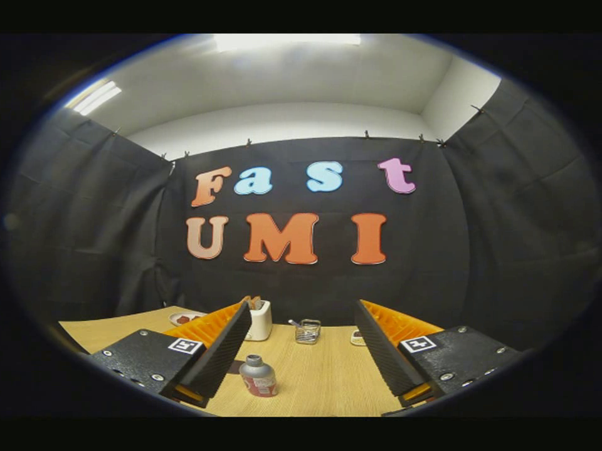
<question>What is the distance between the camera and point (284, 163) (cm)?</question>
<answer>Roughly 109.3cm.</answer>
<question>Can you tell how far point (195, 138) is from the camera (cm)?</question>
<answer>Roughly 147.4cm.</answer>
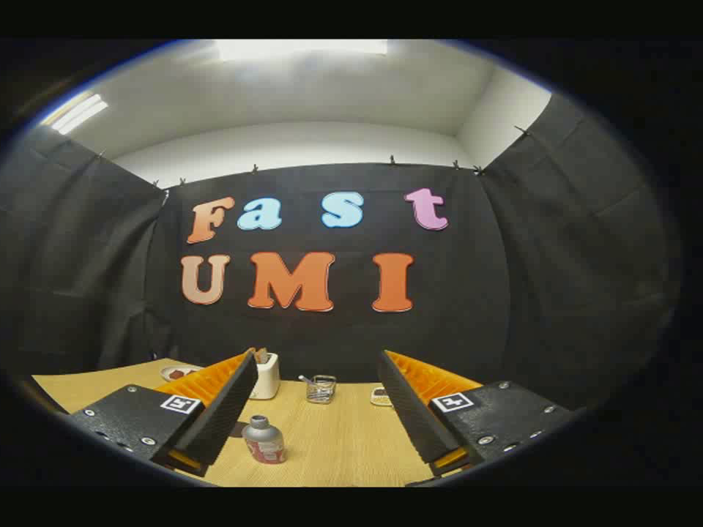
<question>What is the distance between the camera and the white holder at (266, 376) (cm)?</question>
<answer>Roughly 63.2cm.</answer>
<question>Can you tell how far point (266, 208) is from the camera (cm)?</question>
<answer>Roughly 106.1cm.</answer>
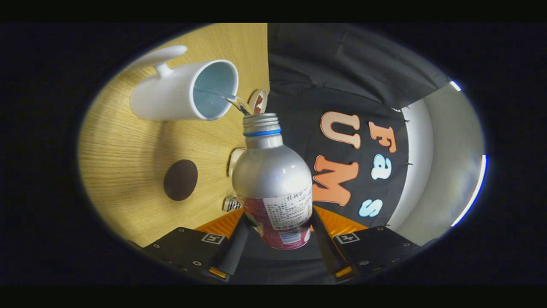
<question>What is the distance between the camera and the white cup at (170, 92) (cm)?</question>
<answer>Roughly 7.7cm.</answer>
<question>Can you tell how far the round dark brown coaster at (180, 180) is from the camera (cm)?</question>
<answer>Roughly 21.4cm.</answer>
